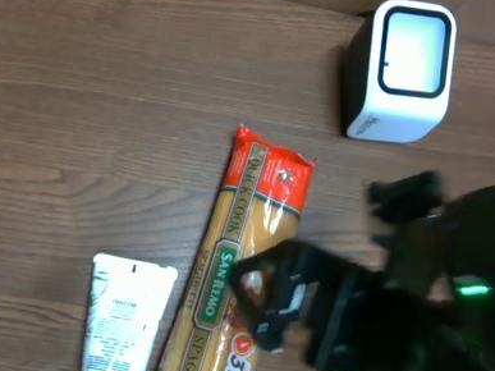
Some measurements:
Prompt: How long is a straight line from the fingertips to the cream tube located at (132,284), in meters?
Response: Approximately 0.283 m.

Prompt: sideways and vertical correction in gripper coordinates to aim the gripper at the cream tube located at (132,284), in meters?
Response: 0.058 m to the left, 0.156 m down.

